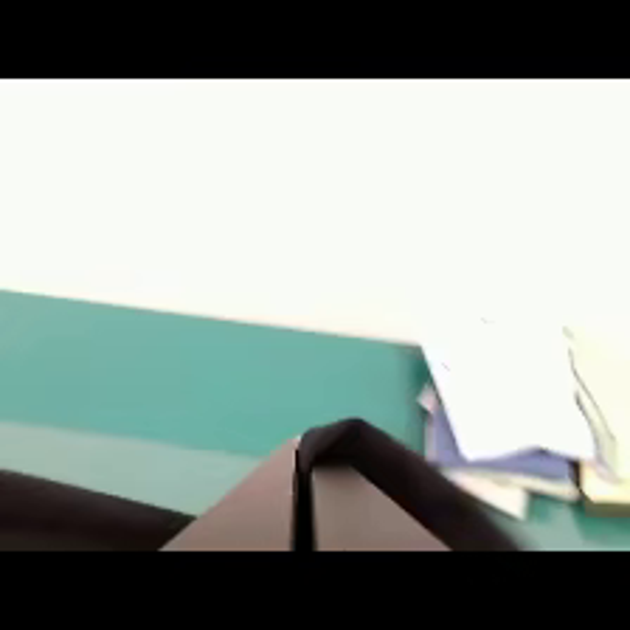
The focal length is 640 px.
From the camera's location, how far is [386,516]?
11.7cm

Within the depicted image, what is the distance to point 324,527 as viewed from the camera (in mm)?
119

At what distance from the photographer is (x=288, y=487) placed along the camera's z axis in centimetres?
12.8

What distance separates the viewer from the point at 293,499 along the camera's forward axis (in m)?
0.12

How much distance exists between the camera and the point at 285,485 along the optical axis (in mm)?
130

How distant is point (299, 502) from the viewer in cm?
12.8

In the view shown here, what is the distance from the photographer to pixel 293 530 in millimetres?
119

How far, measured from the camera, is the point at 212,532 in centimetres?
10.8

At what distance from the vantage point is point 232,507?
117 mm
